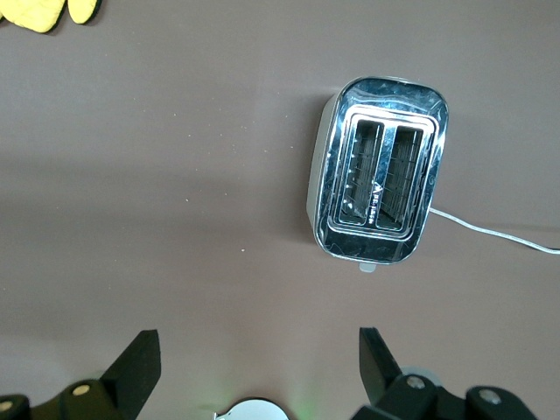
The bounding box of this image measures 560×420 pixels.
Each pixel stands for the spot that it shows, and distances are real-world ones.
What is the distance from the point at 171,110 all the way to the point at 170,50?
10.2 cm

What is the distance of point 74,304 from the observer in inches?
26.98

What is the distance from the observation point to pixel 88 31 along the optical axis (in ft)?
1.90

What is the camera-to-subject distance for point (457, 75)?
1.925 feet

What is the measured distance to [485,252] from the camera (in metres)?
0.65

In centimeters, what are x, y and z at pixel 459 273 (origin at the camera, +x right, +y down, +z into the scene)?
(35.0, 12.2, 66.3)

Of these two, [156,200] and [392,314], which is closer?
[156,200]

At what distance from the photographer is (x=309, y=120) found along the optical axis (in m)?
0.61

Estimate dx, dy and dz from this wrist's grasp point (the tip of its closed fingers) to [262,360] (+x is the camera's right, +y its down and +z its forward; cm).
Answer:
(-3.1, 25.2, 54.4)

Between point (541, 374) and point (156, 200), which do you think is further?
point (541, 374)

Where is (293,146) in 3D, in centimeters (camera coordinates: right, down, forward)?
(2.1, -11.8, 61.6)

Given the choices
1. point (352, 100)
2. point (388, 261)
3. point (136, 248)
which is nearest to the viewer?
point (352, 100)

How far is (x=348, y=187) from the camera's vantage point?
534mm

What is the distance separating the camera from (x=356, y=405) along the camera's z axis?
728mm

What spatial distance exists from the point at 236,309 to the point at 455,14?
0.67 metres

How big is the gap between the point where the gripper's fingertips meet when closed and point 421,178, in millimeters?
367

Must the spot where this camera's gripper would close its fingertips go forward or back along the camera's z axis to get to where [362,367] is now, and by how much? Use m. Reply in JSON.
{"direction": "back", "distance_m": 0.022}

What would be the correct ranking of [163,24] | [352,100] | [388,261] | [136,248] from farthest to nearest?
[136,248], [163,24], [388,261], [352,100]

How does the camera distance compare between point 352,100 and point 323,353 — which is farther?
point 323,353

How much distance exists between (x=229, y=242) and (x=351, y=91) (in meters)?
0.36

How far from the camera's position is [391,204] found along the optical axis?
52.4 cm

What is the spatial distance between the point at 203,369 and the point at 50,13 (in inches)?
28.38

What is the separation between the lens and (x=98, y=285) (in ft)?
2.22

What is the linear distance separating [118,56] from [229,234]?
0.37m

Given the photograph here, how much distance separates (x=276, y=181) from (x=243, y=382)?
43.7 centimetres

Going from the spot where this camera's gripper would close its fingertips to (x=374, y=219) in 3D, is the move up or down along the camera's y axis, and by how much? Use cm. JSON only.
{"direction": "up", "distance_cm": 4.9}

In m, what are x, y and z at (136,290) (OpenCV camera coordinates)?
(-0.292, 0.158, 0.677)
